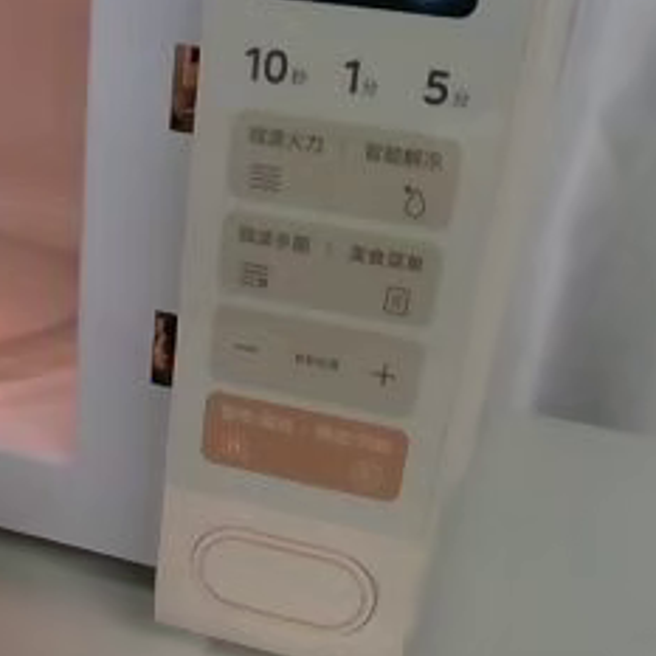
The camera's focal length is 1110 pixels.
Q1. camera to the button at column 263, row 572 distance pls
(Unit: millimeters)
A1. about 341 mm

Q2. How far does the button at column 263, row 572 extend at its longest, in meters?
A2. about 0.057 m

